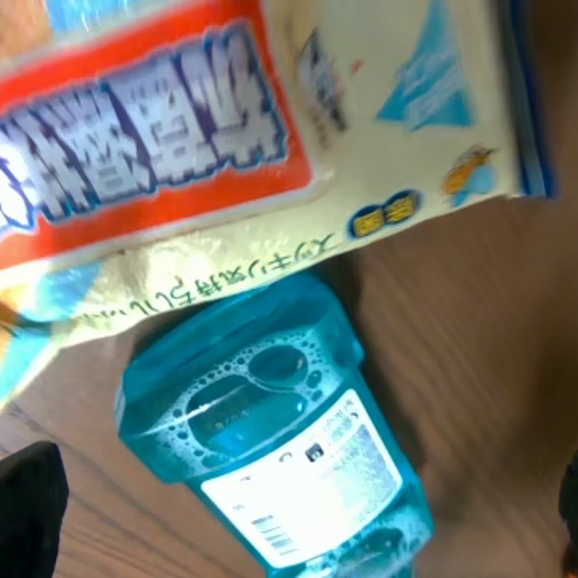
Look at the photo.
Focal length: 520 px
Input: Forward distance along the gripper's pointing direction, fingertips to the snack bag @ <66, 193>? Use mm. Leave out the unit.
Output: 39
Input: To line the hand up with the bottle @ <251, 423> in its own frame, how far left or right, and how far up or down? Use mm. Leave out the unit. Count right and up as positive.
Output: [-17, -32]
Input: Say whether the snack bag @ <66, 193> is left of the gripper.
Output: yes
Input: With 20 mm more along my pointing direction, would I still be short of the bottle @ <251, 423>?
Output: yes
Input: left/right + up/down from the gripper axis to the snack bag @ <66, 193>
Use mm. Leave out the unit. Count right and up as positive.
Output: [-52, 42]
